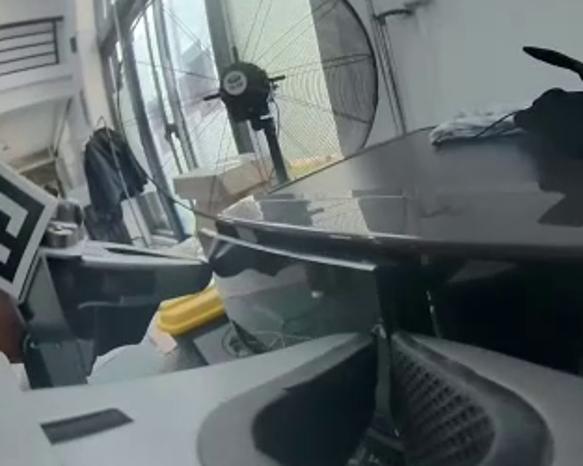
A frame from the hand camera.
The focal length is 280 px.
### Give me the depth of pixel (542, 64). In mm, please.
444mm

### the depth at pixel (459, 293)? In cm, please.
9.9cm

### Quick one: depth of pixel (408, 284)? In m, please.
0.110m

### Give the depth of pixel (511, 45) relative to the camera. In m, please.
0.480m

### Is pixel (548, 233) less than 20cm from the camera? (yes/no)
yes

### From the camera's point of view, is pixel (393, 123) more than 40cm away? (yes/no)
yes

